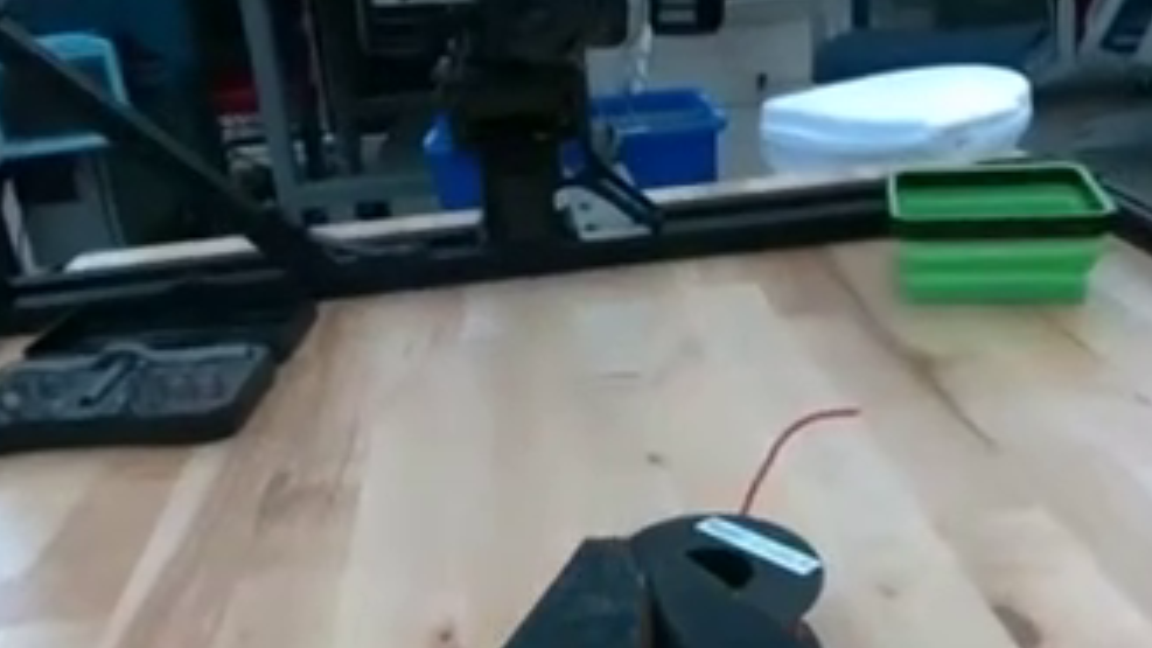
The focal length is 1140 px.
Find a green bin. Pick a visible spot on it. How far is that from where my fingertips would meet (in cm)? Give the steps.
Where the fingertips would meet: at (644, 596), depth ≈ 10.9 cm
Green bin: at (999, 222), depth ≈ 59.2 cm
Forward = object depth − fingertip depth = 59.2 − 10.9 = 48.3 cm
Right of the fingertips ≈ 23.3 cm
Down from the fingertips ≈ -11.3 cm
Straight-line distance = √(forward² + right² + down²) = √(48.3² + 23.3² + (-11.3)²) = 54.8 cm
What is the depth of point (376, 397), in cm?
58.5
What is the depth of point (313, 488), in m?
0.500
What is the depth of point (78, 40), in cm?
232.8
